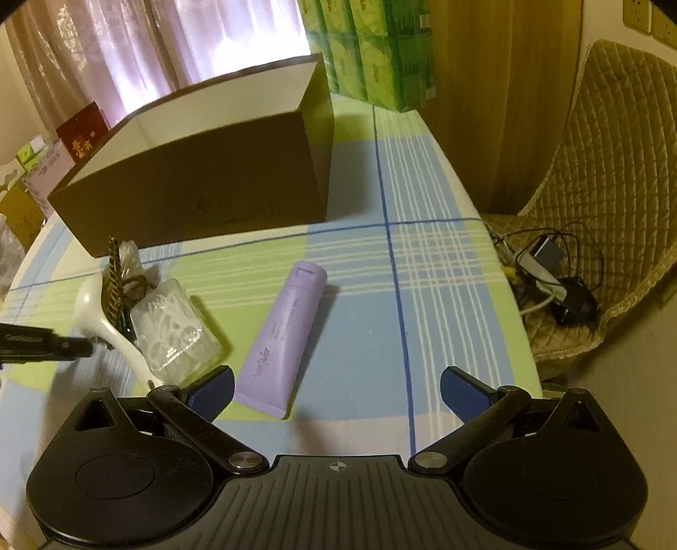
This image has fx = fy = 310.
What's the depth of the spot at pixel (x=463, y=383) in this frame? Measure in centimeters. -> Approximately 10.9 centimeters.
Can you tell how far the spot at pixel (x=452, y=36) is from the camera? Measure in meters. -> Approximately 0.459 meters.
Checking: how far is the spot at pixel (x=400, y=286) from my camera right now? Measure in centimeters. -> Approximately 24.9 centimeters.
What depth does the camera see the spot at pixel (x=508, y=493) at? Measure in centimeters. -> Approximately 4.3 centimeters.
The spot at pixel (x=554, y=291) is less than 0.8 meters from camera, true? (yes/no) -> Yes.
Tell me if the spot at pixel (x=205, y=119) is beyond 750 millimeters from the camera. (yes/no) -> No.
